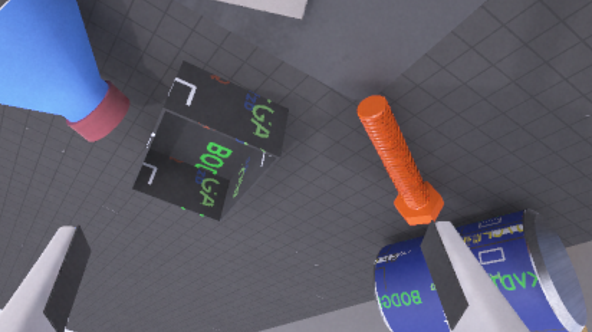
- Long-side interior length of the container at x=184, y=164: 9 centimeters
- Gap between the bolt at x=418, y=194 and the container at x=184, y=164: 4 centimeters
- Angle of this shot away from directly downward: 53°
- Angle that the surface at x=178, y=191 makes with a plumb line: 0°
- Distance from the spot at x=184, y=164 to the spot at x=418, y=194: 15 centimeters
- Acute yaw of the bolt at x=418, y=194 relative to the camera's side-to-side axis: 64°
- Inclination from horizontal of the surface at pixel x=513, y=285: 57°
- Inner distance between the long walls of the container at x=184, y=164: 6 centimeters
